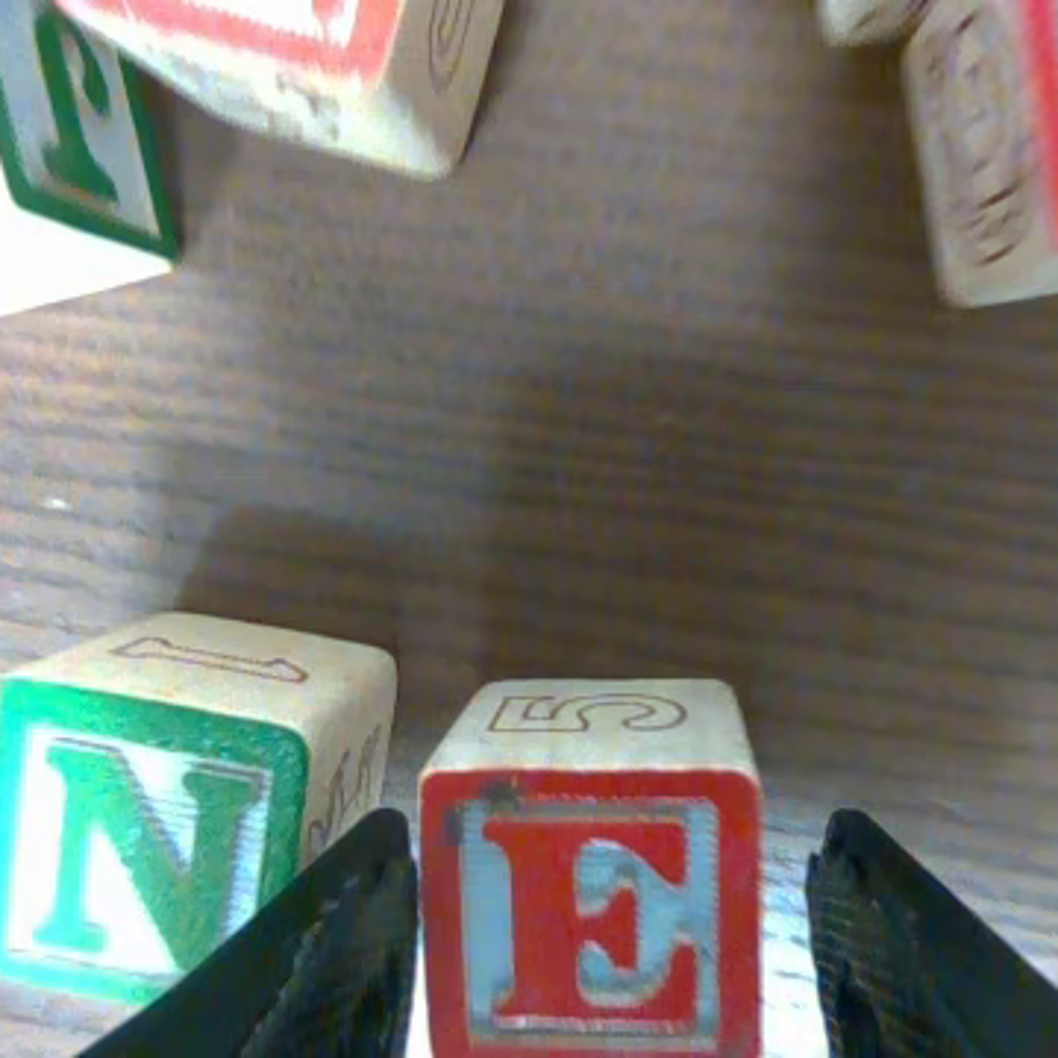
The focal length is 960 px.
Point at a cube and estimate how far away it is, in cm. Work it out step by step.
Location: (586, 780)
Opposite edges: (424, 870), (759, 866)
Size in pixels = sqrt((759 - 424)^2 + (870 - 866)^2) = 335 px
Real size: about 2.9 cm
Depth = focal length * real size / size in pixels = 960 * 2.9 / 335 = 8.3 cm
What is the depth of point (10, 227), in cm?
8.3
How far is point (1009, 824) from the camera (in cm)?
11.1
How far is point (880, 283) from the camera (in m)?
0.105
